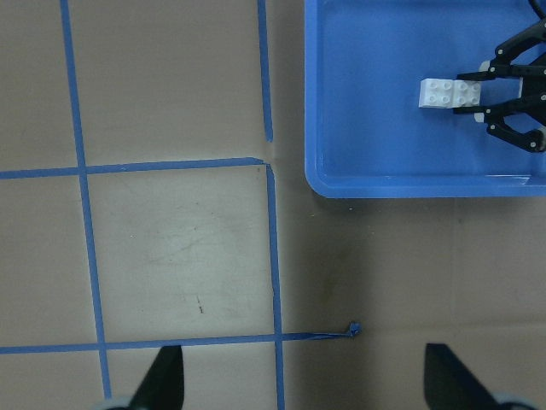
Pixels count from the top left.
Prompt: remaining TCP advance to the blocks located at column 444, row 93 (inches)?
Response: 13.3 inches

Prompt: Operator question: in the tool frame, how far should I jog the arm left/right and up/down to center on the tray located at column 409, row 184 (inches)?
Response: right: 5.9 inches, up: 1.9 inches

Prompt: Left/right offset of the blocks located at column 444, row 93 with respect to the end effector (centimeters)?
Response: right: 18.8 centimeters

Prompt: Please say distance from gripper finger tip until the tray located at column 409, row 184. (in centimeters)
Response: 37.2 centimeters

